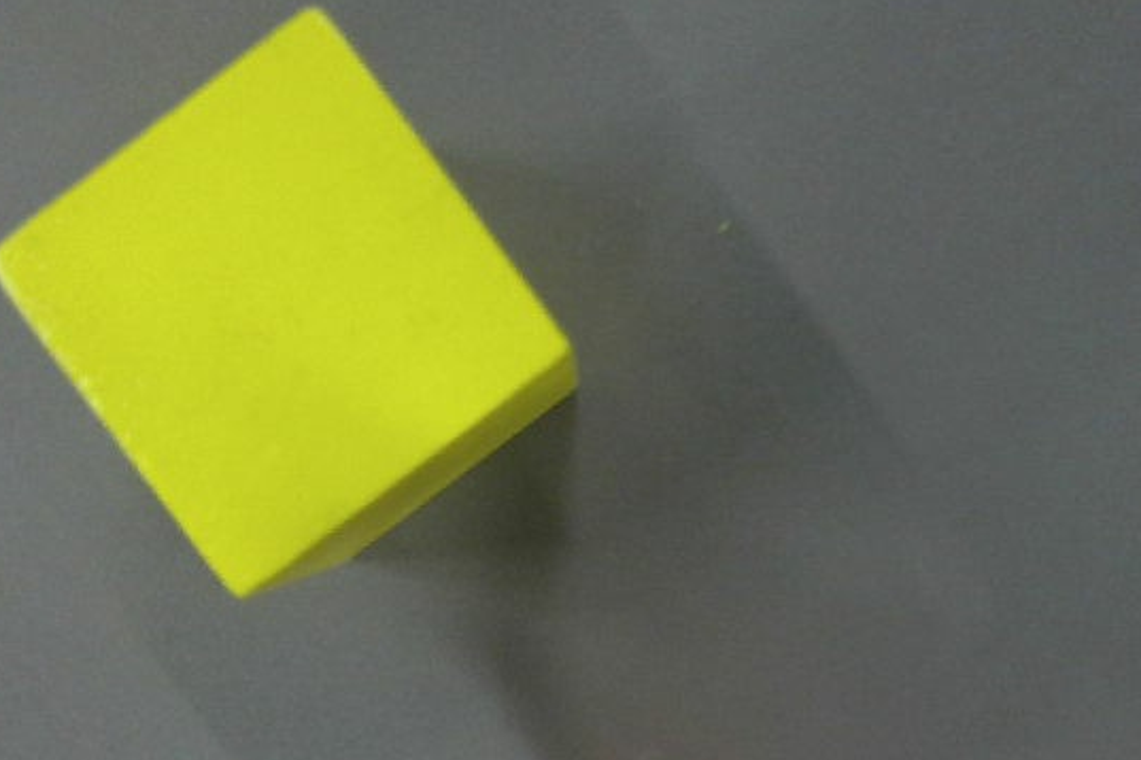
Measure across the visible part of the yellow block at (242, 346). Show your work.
Physical span ≈ 4.9 cm
Edge pixels: (120, 438), (453, 189)
Span in pixels = √((453 - 120)² + (438 - 189)²) = 416 px
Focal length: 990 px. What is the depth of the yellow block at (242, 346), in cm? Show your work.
Distance = focal length × physical span / span in pixels = 990 × 4.9 / 416 = 11.7 cm
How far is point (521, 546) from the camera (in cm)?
17.4
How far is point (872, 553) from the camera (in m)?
0.177
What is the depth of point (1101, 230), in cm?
17.6
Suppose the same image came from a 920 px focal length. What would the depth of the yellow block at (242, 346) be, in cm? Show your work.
Distance = focal length × physical span / span in pixels = 920 × 4.9 / 416 = 10.8 cm
